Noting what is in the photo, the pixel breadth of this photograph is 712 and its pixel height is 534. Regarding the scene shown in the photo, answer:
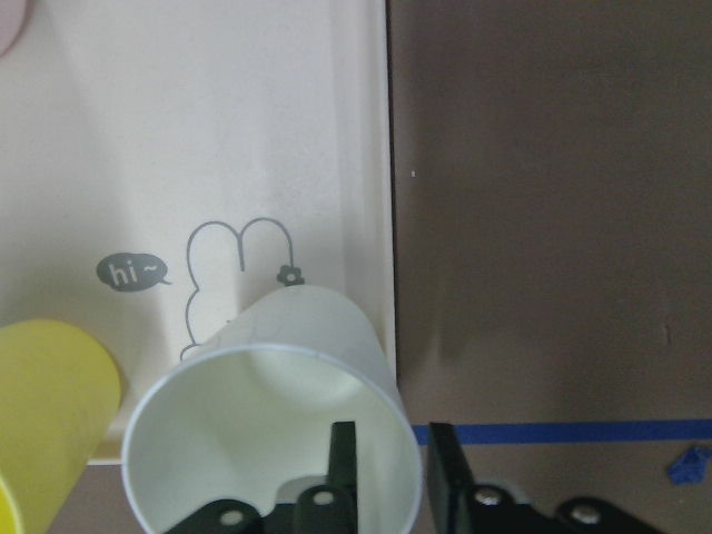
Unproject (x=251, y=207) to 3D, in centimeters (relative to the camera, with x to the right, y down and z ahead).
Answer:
(-4.1, -2.4, 19.7)

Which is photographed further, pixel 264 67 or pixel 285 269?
pixel 285 269

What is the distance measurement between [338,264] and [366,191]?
3.0 centimetres

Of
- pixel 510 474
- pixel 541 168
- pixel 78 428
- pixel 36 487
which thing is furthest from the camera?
pixel 510 474

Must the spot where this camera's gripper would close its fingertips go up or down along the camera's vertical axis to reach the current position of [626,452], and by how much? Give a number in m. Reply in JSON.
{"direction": "down", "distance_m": 0.023}

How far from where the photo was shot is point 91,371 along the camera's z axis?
0.19 metres

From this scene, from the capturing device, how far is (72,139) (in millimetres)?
191

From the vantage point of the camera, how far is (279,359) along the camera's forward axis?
8.38 inches

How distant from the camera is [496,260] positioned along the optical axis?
20.3cm

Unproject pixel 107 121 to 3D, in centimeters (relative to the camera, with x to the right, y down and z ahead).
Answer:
(-9.2, -5.4, 18.9)

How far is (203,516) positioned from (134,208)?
0.13 m

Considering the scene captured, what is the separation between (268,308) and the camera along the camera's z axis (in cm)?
17.6

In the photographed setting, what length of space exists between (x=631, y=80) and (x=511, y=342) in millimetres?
107

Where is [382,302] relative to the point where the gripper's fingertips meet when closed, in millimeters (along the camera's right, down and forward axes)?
(-3, -44, 43)

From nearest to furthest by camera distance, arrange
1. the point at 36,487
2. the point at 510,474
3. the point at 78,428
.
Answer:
the point at 36,487, the point at 78,428, the point at 510,474

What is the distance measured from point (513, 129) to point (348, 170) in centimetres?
6.2

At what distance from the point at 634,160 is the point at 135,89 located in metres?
0.18

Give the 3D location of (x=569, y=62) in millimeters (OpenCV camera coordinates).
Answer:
(75, -73, 183)

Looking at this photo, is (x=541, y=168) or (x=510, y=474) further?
(x=510, y=474)

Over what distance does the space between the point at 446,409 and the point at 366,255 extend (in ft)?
0.25

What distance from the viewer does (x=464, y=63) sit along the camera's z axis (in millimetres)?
184

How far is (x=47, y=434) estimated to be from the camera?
156mm

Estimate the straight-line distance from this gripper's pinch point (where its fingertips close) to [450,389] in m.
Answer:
0.06

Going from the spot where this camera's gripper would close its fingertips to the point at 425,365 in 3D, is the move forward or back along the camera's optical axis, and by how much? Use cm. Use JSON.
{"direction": "forward", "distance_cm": 5.5}

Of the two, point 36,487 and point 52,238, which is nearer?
point 36,487

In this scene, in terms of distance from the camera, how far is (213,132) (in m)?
0.19

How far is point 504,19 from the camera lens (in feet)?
0.59
